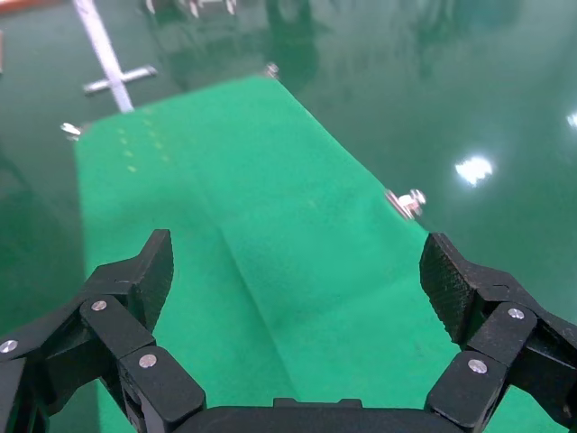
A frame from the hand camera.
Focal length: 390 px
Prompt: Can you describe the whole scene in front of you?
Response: A bright green cloth with visible creases lies on a glossy dark green surface, with shiny metal pieces along its edges. A pale strip with a crosspiece runs from the cloth's far end toward the top of the view, and light reflects off the surface on the right. Two black fingers reach in from the lower corners.

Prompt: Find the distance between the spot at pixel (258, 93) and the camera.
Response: 107 centimeters

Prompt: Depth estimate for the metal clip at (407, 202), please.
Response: 75 centimeters

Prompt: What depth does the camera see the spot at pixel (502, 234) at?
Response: 75 centimeters

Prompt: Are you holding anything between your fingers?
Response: No, there is nothing gripped between my fingers.

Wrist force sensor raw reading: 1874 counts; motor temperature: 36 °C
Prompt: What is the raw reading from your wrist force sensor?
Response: My wrist force sensor's raw reading is 1874 counts.

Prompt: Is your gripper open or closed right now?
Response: It's open.

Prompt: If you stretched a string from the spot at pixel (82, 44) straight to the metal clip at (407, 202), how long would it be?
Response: 303 centimeters

